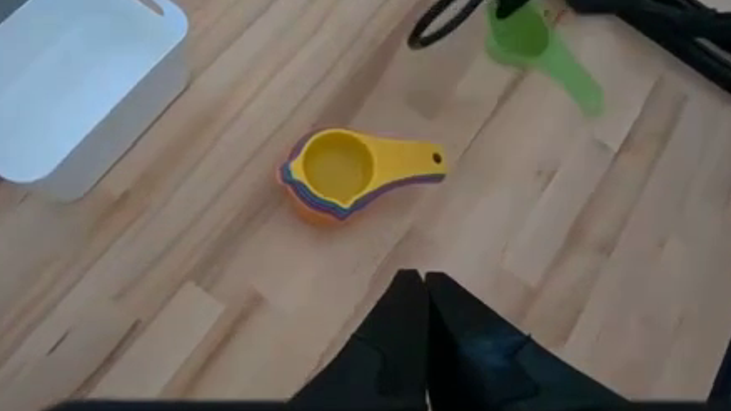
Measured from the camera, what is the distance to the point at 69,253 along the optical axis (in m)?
0.470

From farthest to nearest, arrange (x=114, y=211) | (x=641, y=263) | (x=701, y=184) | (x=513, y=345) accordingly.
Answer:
(x=701, y=184)
(x=641, y=263)
(x=114, y=211)
(x=513, y=345)

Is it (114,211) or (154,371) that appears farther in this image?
(114,211)

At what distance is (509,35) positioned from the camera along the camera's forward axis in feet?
1.952

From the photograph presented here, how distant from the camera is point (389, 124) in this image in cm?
55.5

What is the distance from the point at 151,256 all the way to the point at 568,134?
44.0 centimetres

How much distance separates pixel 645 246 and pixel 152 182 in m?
0.495

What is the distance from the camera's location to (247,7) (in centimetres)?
57.1

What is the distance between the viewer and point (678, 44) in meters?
0.634

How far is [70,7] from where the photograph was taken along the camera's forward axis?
51.1 cm

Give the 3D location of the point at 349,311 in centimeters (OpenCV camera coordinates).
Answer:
(-1.4, 9.6, 49.1)

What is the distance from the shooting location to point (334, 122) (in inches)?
21.49

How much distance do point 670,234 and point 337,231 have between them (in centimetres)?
35.6

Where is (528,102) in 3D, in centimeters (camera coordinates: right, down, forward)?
(17.9, -11.3, 58.9)

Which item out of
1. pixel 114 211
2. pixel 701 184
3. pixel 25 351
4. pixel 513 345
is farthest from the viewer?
pixel 701 184

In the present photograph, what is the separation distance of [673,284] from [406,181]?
311mm

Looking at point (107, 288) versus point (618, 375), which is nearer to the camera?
point (107, 288)

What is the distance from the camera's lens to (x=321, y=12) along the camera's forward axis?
0.584 metres

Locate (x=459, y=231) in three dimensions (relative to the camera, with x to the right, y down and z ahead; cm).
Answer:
(9.3, 2.6, 53.0)

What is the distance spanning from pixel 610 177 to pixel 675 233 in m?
0.091

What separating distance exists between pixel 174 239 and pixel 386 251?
19.3 cm

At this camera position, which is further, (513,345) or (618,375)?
(618,375)

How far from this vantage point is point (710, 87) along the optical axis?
63.6 cm
